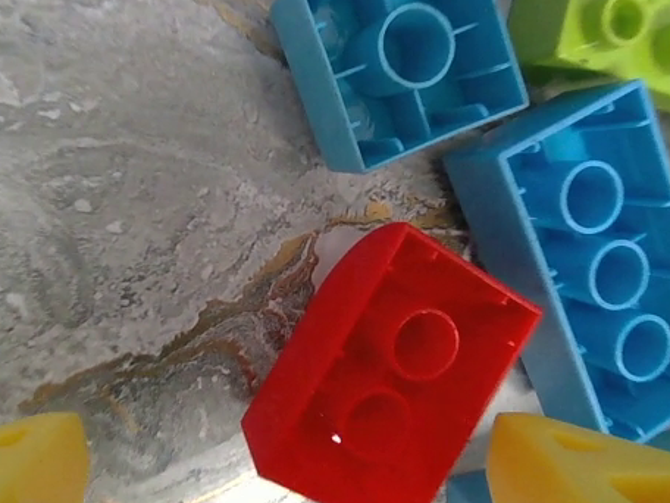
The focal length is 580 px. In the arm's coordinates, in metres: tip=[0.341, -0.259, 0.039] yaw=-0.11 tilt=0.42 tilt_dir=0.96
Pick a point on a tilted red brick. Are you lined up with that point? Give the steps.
Tilted red brick: pixel (390, 375)
Going straight down, the gripper lands at: (284, 439)
Error right in the image: about 0.019 m
Error up in the image: about 0.008 m
Image right, in the arm's axes = (cos(yaw), sin(yaw)) = (cos(-0.11), sin(-0.11)) = (0.994, -0.110)
Image up, in the arm's axes = (-sin(yaw), cos(yaw)) = (0.110, 0.994)
Move = error right * image right + error up * image up = 0.019 * (0.994, -0.110) + 0.008 * (0.110, 0.994) = (0.020, 0.006) m
Target = tip + move = (0.341, -0.259) + (0.020, 0.006) = (0.361, -0.253) m
Distance to move = sqrt(0.020^2 + 0.006^2) = 0.021 m
Lined up (within 0.02 m)? 0.021 >= 0.02, so no
